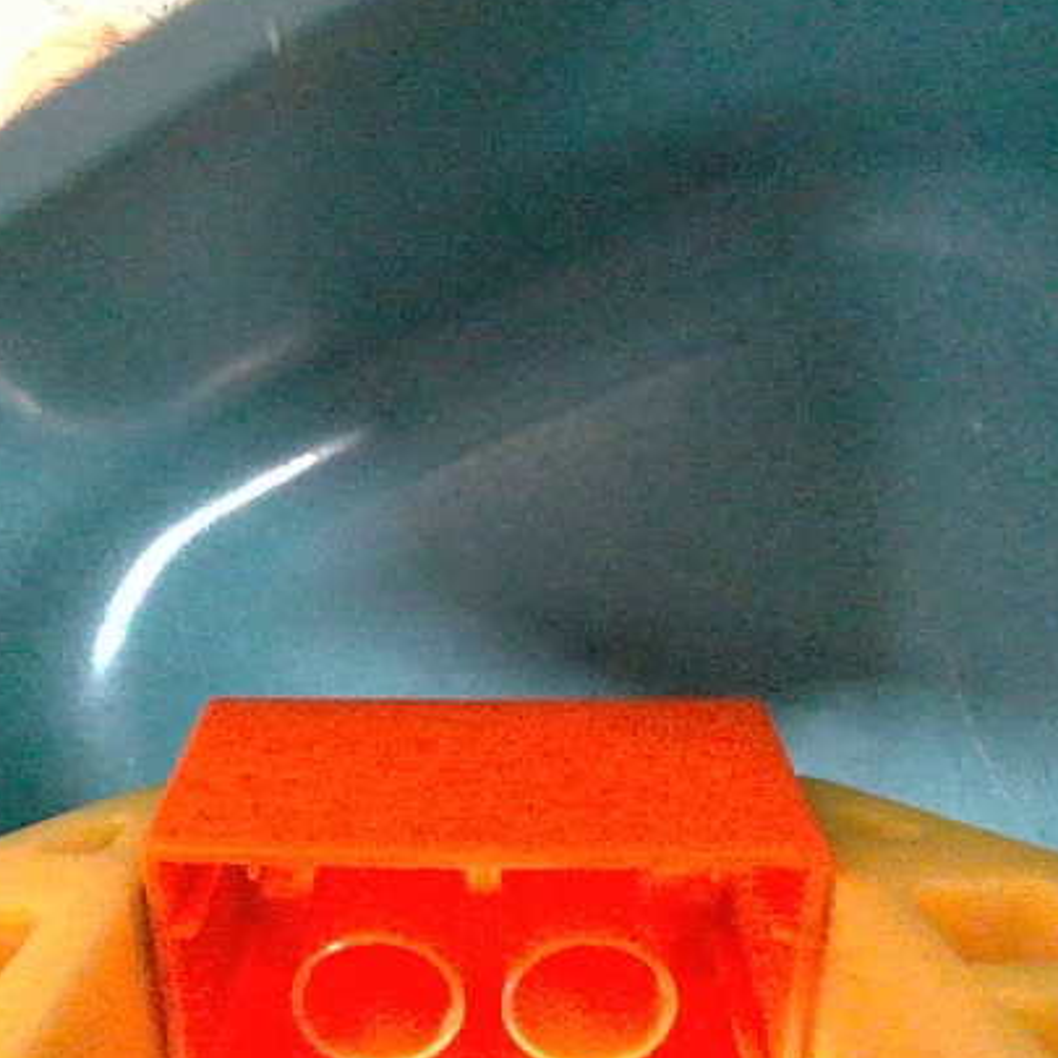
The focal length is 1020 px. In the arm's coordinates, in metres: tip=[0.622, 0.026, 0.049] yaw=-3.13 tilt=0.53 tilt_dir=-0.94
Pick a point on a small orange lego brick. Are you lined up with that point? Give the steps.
Small orange lego brick: pixel (445, 886)
Where the gripper would land: (480, 832)
Offset right in the picture ≈ 0.003 m
Offset up in the picture ≈ 0.003 m
Picture right, in the arm's axes = (cos(yaw), sin(yaw)) = (cos(-3.13), sin(-3.13)) = (-1.000, -0.012)
Picture up, in the arm's axes = (-sin(yaw), cos(yaw)) = (0.012, -1.000)
Move = offset right * picture right + offset up * picture up = 0.003 * (-1.000, -0.012) + 0.003 * (0.012, -1.000) = (-0.003, -0.003) m
New position = tip + move = (0.622, 0.026) + (-0.003, -0.003) = (0.619, 0.023) m
Distance to move = sqrt((-0.003)^2 + (-0.003)^2) = 0.004 m
Lined up (within 0.02 m)? 0.004 < 0.02, so yes
